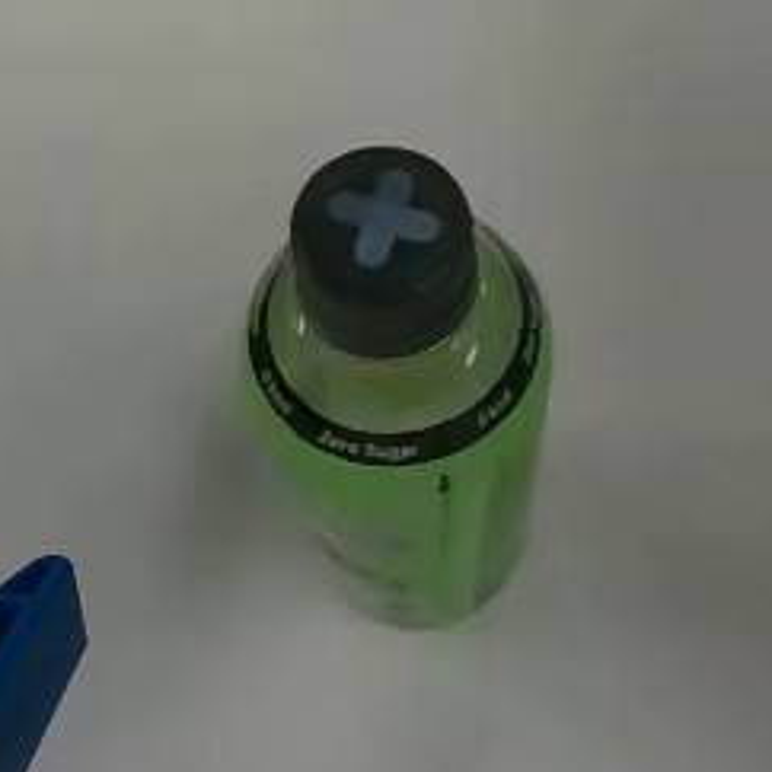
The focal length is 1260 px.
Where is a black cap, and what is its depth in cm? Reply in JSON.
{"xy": [368, 250], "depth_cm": 20.1}
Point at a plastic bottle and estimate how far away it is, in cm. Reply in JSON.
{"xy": [406, 378], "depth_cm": 22.1}
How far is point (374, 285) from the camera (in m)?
0.20
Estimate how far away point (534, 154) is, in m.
0.45
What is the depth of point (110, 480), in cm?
38.8
